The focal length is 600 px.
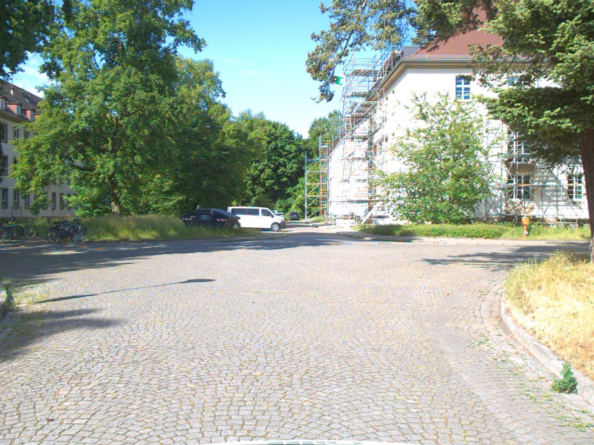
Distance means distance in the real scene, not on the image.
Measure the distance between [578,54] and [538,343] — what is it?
458 cm

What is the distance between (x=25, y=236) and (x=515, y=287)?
3139 centimetres

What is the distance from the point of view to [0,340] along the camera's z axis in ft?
24.5

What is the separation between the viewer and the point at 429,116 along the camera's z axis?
44.6 m

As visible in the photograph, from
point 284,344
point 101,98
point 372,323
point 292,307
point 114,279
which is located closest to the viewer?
point 284,344

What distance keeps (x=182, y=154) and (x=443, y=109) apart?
31.9m

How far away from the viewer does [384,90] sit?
53736mm

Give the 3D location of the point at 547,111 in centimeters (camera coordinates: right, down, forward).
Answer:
(427, -181, 1034)

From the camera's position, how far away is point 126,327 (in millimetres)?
7905

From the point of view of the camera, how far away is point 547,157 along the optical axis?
46.8ft

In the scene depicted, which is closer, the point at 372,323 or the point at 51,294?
the point at 372,323

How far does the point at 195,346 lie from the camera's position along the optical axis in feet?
22.4

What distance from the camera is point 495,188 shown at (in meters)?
40.7

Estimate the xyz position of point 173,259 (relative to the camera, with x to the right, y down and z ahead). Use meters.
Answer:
(-3.86, 1.11, 18.63)

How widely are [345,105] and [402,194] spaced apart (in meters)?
20.3

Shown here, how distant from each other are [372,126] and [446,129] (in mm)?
19935

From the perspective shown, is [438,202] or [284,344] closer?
[284,344]

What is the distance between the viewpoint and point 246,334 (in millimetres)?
7404

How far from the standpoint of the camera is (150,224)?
1298 inches

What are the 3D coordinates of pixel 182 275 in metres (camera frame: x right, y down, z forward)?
(-2.68, 1.18, 13.97)

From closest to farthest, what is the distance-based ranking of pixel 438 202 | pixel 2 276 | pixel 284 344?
pixel 284 344, pixel 2 276, pixel 438 202

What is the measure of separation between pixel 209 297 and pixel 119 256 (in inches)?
414

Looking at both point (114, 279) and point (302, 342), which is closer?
point (302, 342)
